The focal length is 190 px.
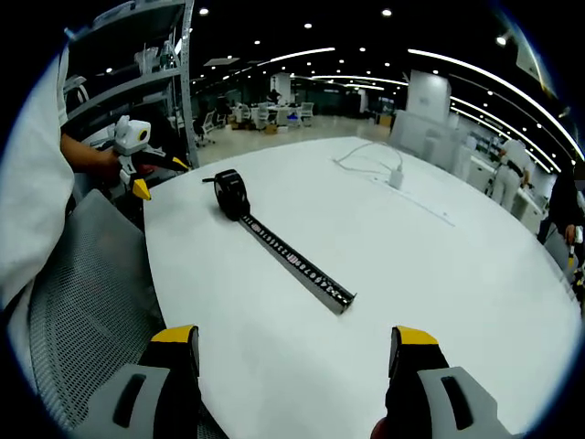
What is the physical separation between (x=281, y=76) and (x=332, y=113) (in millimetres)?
1848

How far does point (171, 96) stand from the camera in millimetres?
962

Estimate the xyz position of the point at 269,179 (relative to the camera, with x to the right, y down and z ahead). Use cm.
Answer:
(-6.5, -13.5, 47.6)

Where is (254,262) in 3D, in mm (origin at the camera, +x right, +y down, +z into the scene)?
(-58, 43, 274)

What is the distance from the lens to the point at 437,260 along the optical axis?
0.930 feet

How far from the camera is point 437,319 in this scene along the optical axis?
0.649 feet

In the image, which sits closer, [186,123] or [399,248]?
[399,248]

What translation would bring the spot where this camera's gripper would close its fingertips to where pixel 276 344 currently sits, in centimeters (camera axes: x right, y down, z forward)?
(-2.4, 5.9, 6.0)

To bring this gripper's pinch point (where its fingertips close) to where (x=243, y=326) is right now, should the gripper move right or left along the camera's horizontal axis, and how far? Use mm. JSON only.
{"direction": "left", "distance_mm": 63}

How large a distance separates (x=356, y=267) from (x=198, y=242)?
0.26 meters

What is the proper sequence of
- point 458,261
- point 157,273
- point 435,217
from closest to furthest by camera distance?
point 157,273 < point 458,261 < point 435,217

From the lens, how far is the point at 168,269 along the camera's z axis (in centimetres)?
25.2

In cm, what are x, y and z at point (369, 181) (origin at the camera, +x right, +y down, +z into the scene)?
(21.0, -14.4, 50.3)

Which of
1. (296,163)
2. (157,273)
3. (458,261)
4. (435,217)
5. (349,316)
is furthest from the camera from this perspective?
(296,163)

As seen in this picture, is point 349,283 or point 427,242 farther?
point 427,242

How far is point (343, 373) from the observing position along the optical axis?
0.16 meters

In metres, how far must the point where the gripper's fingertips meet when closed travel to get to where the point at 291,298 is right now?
0.11

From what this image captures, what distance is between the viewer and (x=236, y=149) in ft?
9.24

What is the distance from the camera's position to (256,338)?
0.620ft

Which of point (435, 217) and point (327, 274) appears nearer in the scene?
point (327, 274)

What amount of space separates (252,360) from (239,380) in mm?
28

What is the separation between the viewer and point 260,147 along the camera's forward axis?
2.85 m

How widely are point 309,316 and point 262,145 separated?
3.14 m

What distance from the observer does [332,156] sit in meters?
0.64

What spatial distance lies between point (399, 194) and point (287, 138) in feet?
10.70

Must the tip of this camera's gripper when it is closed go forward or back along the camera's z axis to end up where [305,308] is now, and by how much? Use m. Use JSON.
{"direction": "forward", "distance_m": 0.096}

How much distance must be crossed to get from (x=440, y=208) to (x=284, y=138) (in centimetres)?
333.8
